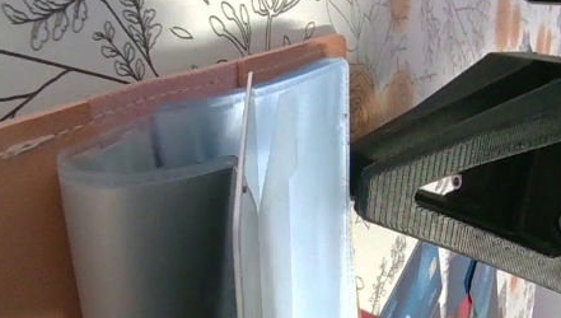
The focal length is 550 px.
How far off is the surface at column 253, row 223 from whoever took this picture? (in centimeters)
Approximately 10.6 centimeters

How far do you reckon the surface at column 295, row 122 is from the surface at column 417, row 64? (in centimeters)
Approximately 13.1 centimeters

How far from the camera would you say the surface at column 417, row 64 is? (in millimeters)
Approximately 239 millimeters

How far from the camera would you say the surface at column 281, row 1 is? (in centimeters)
Approximately 14.7 centimeters

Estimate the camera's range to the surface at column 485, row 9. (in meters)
Approximately 0.322 meters

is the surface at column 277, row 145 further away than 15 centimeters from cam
No

